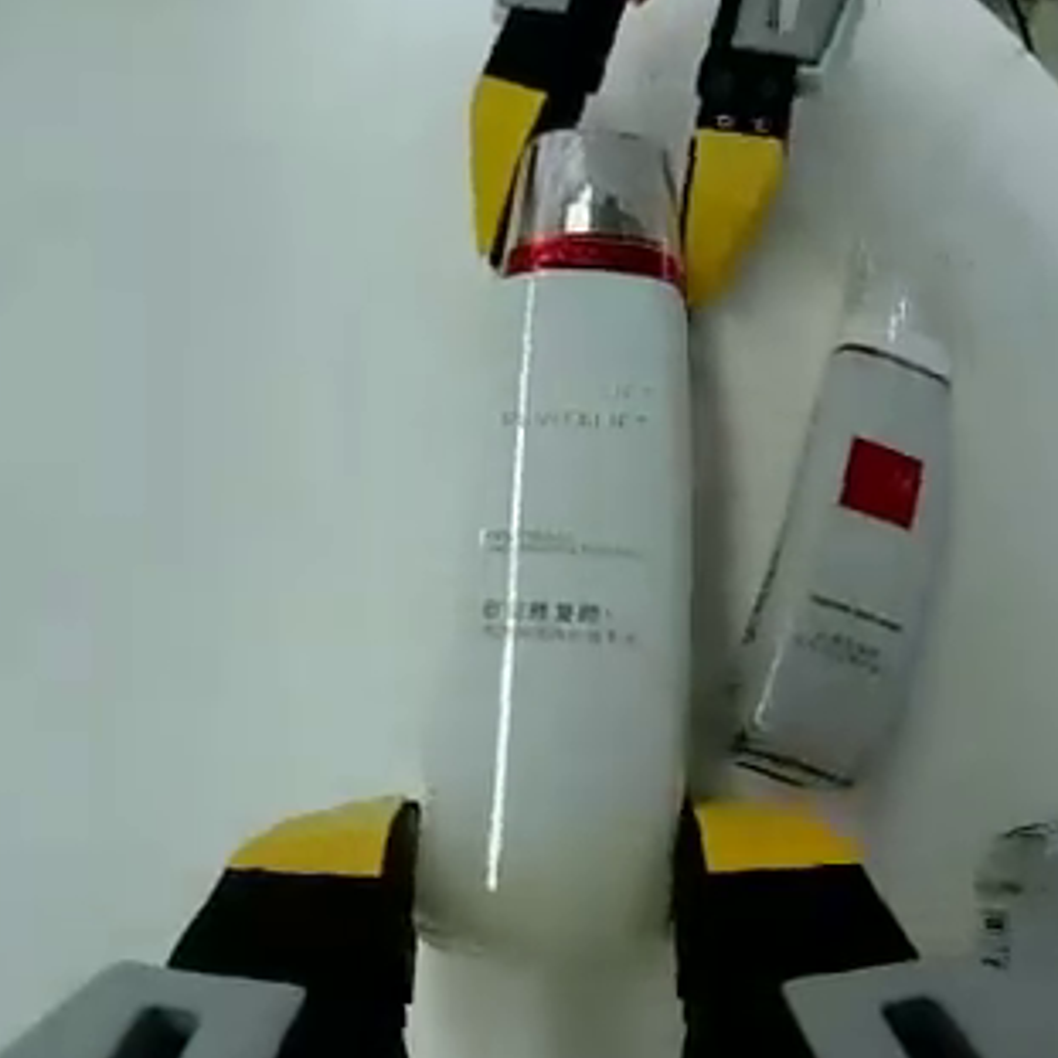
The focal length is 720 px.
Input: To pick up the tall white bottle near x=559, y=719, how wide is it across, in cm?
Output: 3 centimetres
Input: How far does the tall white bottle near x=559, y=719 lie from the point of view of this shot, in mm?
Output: 96 millimetres
